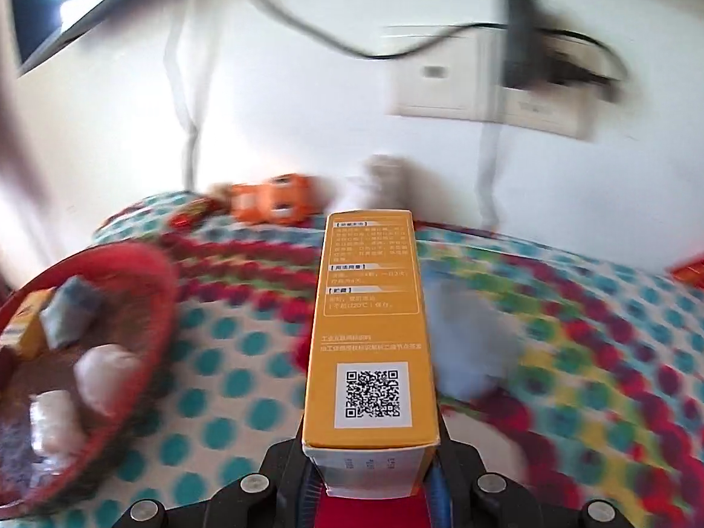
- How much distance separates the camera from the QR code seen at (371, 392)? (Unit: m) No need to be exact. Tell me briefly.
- Measured from the camera, the QR code seen at (371, 392) is 0.09 m away.
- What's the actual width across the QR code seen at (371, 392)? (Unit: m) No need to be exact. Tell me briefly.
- The width across the QR code seen at (371, 392) works out to 0.02 m.
